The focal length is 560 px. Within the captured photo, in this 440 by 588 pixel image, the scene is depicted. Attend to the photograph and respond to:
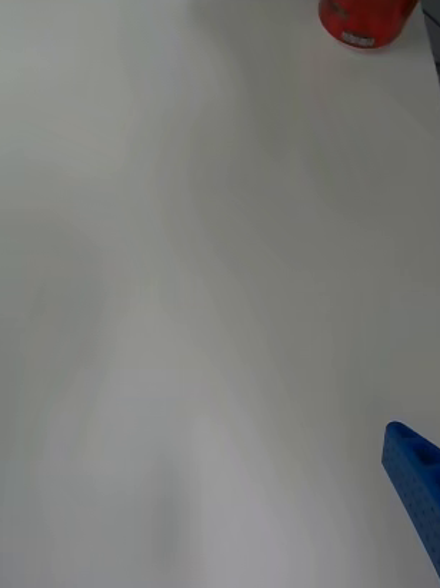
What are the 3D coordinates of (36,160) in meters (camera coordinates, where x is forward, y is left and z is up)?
(0.358, 0.120, 0.087)

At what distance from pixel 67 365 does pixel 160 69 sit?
0.698 feet

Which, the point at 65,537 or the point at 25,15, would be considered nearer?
the point at 65,537

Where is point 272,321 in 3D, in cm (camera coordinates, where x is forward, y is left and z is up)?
(33.9, -3.1, -1.6)

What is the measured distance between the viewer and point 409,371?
337mm

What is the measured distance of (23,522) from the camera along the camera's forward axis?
0.299 metres

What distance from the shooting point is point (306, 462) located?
31.8 cm

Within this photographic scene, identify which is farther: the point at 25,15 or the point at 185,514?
the point at 25,15

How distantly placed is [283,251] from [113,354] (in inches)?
4.79

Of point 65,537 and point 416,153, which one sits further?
point 416,153

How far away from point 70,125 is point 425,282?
249 millimetres

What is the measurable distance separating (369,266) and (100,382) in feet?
0.582

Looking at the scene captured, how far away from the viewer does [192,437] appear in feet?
1.039

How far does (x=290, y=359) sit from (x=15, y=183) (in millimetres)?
206

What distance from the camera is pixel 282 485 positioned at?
313 mm

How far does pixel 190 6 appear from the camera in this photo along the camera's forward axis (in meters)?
0.401

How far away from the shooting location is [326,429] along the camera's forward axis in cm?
32.4

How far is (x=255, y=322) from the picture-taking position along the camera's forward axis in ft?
1.108

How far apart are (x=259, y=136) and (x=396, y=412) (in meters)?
0.193

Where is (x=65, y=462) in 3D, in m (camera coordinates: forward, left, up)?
(0.309, 0.086, -0.094)

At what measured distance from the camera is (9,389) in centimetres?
31.8
